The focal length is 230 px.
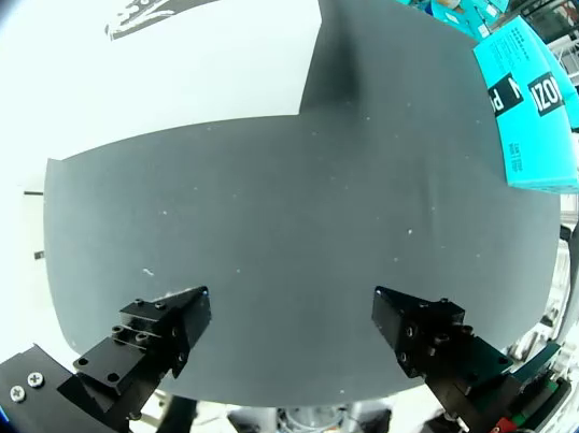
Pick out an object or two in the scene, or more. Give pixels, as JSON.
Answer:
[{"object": "shoebox", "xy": [530, 111]}]

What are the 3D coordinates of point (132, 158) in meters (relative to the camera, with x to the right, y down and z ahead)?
(-0.182, -0.066, 0.212)

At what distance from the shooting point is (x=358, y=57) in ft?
0.758

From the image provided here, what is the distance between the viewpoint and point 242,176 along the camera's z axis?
22.5cm

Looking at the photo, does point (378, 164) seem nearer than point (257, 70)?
No

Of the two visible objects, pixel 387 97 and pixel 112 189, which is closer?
pixel 112 189

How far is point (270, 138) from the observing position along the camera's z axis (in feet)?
0.742

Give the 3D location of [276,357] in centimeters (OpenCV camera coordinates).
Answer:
(-1.6, 16.9, 23.6)

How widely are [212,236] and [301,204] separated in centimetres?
9.8

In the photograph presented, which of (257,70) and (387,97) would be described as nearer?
(257,70)

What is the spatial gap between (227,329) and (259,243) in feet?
0.357

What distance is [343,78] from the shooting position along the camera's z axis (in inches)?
9.07

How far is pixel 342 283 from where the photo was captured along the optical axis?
0.783 feet

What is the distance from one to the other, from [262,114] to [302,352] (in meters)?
0.275

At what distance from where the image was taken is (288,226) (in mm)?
231

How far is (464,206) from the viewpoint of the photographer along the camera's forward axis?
0.826 feet

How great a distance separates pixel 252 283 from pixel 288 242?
0.191ft

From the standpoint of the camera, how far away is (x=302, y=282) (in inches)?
9.24
